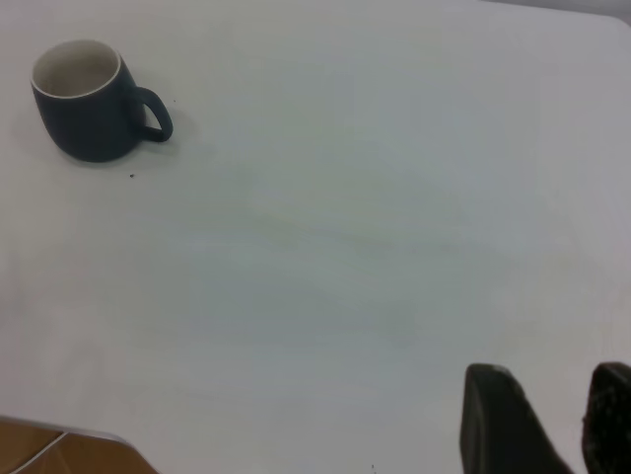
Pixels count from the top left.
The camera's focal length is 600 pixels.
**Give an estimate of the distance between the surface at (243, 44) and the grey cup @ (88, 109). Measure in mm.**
218

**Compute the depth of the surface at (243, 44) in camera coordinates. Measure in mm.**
666

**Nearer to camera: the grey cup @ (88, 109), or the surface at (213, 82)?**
grey cup @ (88, 109)

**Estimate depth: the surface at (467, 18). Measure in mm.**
687

